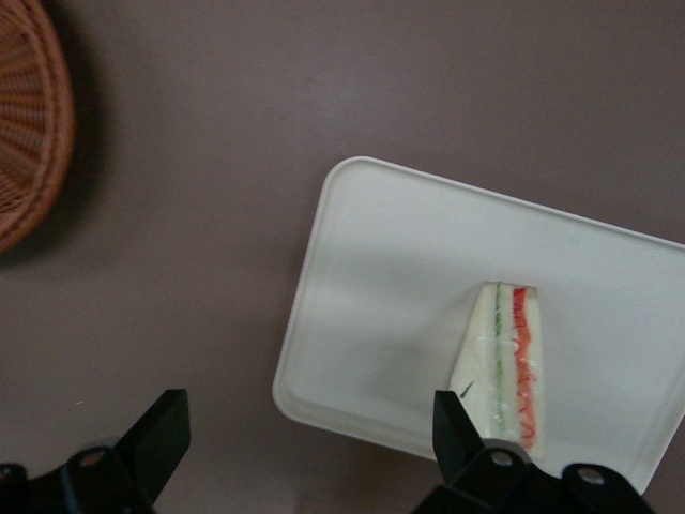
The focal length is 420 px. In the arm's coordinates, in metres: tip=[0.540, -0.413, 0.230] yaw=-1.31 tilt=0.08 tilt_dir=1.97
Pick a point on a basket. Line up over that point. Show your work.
Basket: at (36, 101)
Spot straight below the gripper: (351, 275)
Gap right in the picture ≈ -0.273 m
Gap up in the picture ≈ 0.159 m
Picture right, in the arm's axes = (cos(yaw), sin(yaw)) = (cos(-1.31), sin(-1.31)) = (0.258, -0.966)
Picture up, in the arm's axes = (-sin(yaw), cos(yaw)) = (0.966, 0.258)
Move = gap right * picture right + gap up * picture up = -0.273 * (0.258, -0.966) + 0.159 * (0.966, 0.258) = (0.083, 0.305) m
Target = tip + move = (0.540, -0.413) + (0.083, 0.305) = (0.623, -0.108) m
Distance to move = sqrt(0.083^2 + 0.305^2) = 0.316 m
Lined up before the move (within 0.02 m)? 0.316 >= 0.02, so no
